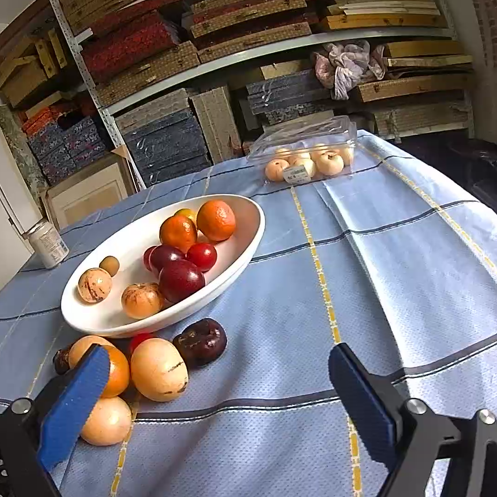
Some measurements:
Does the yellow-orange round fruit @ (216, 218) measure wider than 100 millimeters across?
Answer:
No.
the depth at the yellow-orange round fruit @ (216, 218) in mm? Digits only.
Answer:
314
